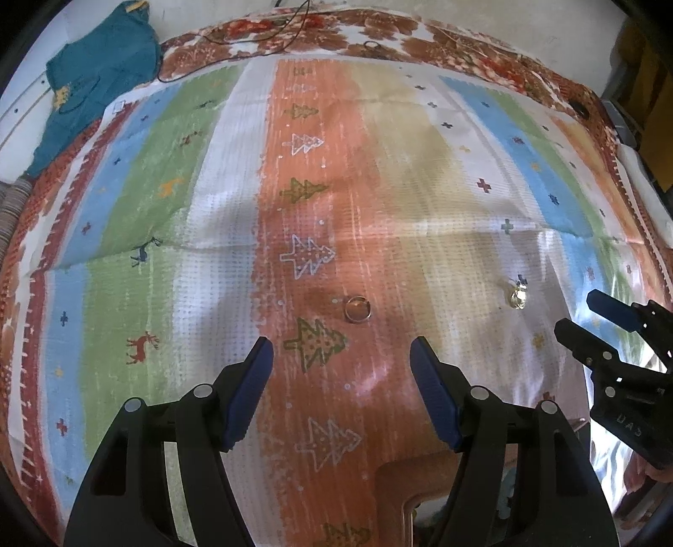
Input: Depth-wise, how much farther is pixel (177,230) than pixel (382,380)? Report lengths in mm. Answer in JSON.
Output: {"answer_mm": 25}
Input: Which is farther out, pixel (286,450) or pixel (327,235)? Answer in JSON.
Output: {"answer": "pixel (327,235)"}
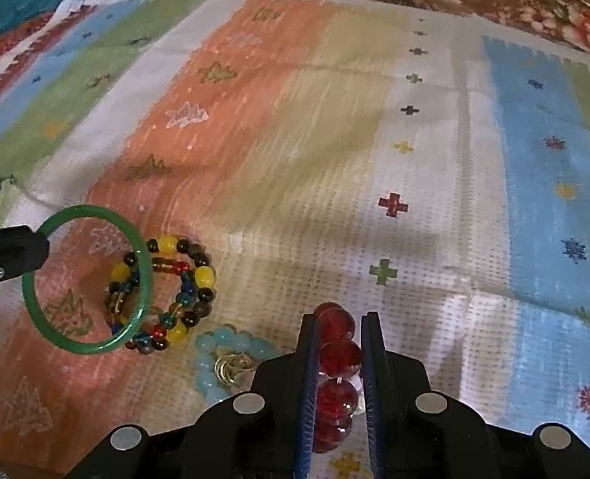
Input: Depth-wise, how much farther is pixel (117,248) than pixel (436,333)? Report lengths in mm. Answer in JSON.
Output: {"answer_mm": 52}
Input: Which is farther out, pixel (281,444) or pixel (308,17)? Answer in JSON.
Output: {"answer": "pixel (308,17)"}
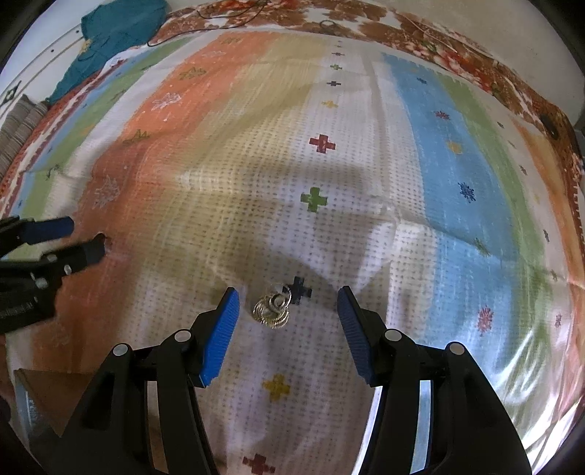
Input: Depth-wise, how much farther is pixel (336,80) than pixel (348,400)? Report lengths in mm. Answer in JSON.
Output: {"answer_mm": 116}
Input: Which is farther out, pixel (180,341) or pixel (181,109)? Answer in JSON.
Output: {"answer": "pixel (181,109)"}
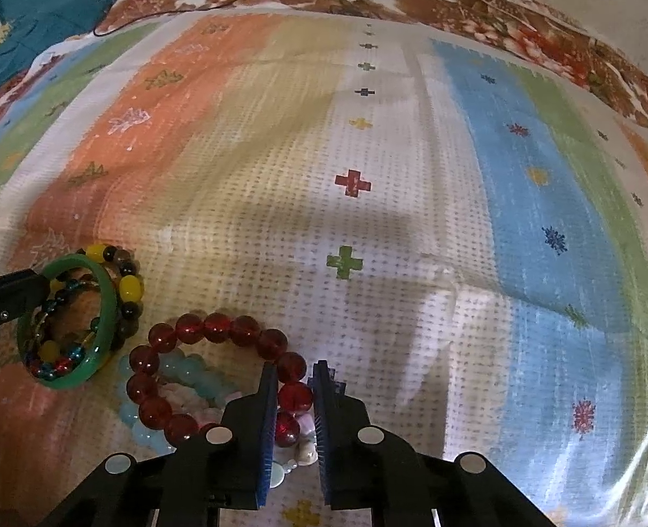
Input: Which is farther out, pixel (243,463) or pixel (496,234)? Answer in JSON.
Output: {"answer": "pixel (496,234)"}
